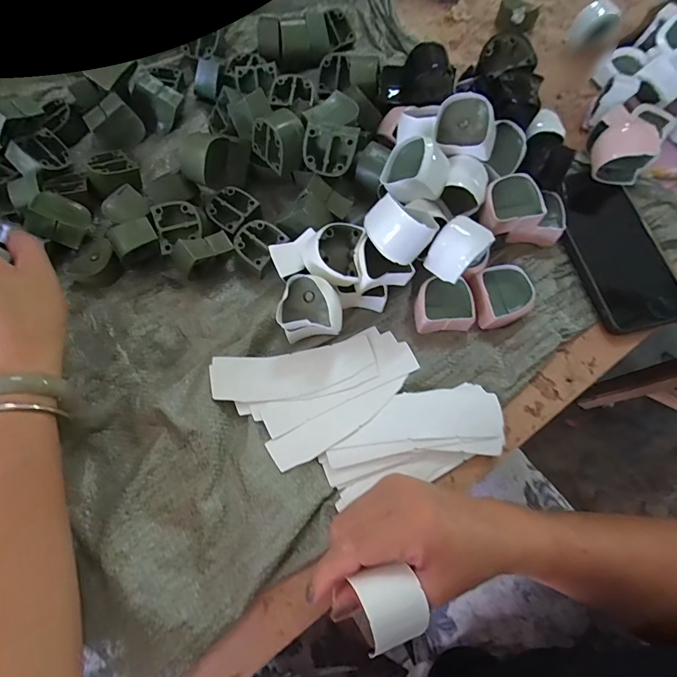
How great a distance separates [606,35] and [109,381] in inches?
25.80

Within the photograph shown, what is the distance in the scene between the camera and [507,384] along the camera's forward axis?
1.114 feet

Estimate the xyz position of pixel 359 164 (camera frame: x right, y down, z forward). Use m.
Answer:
(0.019, -0.169, 0.382)

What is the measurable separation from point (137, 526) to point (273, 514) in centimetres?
10.0

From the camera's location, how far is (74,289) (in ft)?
1.19

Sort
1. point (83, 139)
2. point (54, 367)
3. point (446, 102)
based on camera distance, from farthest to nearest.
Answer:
point (83, 139) > point (446, 102) > point (54, 367)

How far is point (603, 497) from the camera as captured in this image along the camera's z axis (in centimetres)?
97.8

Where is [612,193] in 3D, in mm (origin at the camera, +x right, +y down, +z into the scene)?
(270, -144, 404)

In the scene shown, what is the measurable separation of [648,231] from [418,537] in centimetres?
35.9

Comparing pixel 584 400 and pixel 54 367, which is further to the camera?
pixel 584 400

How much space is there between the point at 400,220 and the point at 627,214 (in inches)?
10.26

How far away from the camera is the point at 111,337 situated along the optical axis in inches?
13.53

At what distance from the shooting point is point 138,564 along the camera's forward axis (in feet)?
0.92

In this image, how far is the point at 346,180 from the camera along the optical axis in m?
0.40

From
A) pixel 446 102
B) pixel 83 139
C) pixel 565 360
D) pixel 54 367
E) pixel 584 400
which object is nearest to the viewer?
pixel 54 367

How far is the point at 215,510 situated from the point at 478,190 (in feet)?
1.09

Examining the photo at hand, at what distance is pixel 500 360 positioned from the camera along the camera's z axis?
0.34 metres

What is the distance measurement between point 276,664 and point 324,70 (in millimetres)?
646

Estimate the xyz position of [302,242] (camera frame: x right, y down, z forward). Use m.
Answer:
(-0.032, -0.083, 0.339)

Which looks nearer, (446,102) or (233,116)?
(446,102)

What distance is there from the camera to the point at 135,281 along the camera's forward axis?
370 mm

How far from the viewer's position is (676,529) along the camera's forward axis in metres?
0.34

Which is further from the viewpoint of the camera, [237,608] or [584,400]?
[584,400]
